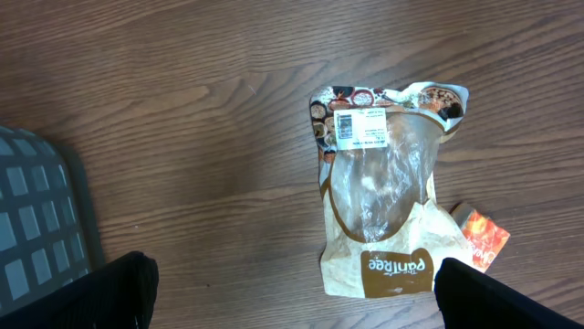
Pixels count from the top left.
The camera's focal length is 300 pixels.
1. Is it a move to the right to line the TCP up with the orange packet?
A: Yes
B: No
A
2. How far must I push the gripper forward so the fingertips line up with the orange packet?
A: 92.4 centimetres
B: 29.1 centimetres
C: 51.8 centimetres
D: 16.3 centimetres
D
